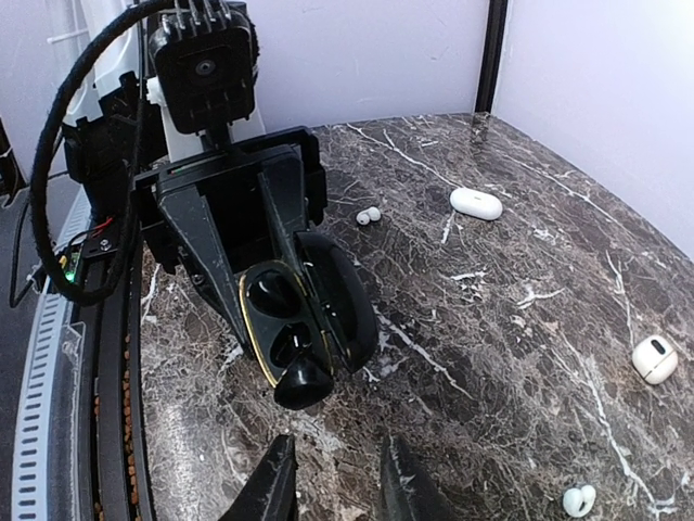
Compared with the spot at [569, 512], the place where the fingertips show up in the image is higher.
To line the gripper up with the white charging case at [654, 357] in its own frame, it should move 11.4 in right and 3.8 in down.
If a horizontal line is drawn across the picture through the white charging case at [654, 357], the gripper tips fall below it.
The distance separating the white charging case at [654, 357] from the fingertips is 12.9 in.
